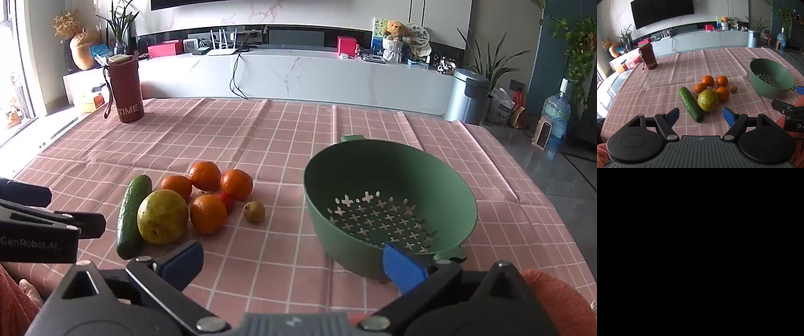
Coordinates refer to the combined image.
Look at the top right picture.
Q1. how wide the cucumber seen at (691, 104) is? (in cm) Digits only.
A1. 3.8

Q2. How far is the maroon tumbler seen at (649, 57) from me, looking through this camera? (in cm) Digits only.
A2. 49.2

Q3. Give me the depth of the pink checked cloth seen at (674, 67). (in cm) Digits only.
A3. 52.1

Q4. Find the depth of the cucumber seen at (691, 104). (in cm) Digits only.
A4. 28.1

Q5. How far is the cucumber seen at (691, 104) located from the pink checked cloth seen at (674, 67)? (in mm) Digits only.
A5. 310

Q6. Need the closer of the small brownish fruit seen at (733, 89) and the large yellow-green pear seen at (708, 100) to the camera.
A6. large yellow-green pear

